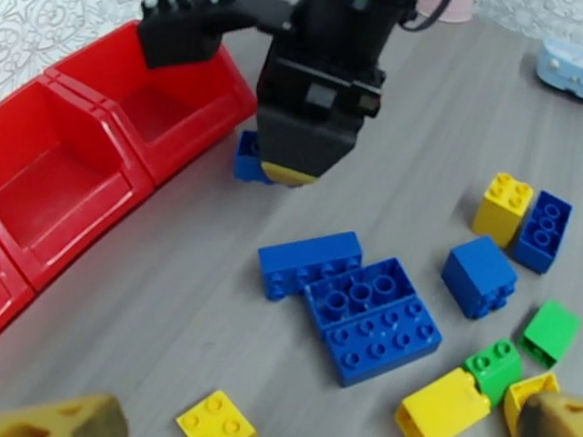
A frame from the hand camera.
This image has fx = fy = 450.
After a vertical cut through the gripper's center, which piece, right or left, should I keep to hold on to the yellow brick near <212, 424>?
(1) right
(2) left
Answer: (2)
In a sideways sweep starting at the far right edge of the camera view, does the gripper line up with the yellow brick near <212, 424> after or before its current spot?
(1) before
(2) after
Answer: (2)
